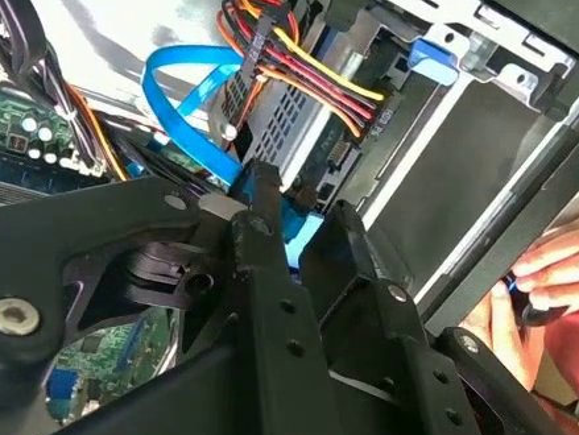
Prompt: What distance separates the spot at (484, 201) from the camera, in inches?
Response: around 8.8 in

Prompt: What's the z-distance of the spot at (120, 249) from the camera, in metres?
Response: around 0.093 m

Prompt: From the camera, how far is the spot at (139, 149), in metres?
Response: around 0.274 m

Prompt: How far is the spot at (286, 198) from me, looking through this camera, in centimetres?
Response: around 21.2 cm

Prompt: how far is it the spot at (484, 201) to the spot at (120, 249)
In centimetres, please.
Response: around 17.2 cm

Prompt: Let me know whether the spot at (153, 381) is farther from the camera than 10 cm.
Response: no

